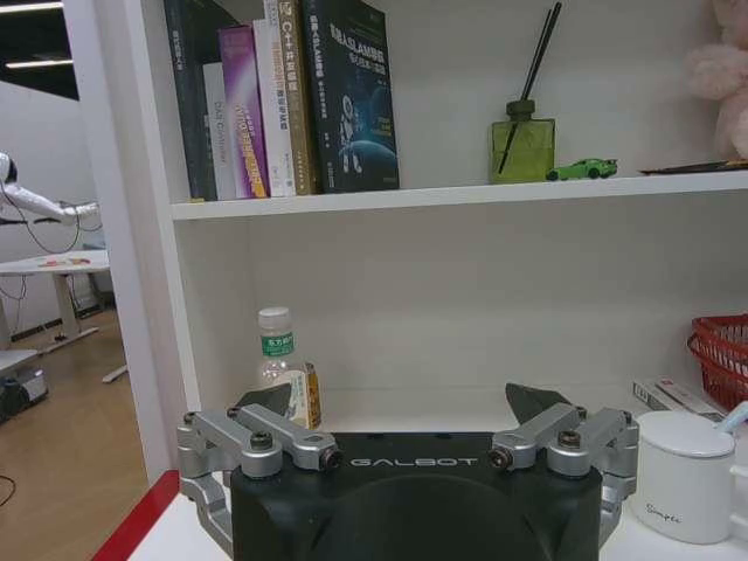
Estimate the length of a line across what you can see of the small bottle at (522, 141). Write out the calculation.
True span ≈ 8.6 cm
Opposite edges: (491, 141), (554, 141)
Span in pixels = 554 - 491 = 63 px
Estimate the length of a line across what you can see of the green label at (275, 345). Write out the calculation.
True span ≈ 3.8 cm
Opposite edges: (262, 347), (294, 343)
Span in pixels = sqrt((294 - 262)^2 + (347 - 343)^2) = 32 px
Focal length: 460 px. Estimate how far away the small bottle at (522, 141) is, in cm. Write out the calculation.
Distance from the camera = focal length * true span / span in pixels = 460 * 8.6 / 63 = 62.8 cm
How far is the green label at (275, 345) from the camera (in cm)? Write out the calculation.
Distance from the camera = focal length * true span / span in pixels = 460 * 3.8 / 32 = 54.6 cm
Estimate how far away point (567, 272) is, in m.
0.71
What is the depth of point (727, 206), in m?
0.67
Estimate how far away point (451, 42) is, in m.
0.65
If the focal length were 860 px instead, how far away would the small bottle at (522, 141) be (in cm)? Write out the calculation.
Distance from the camera = focal length * true span / span in pixels = 860 * 8.6 / 63 = 117.4 cm
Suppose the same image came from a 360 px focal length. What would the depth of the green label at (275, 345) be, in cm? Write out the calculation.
Distance from the camera = focal length * true span / span in pixels = 360 * 3.8 / 32 = 42.8 cm
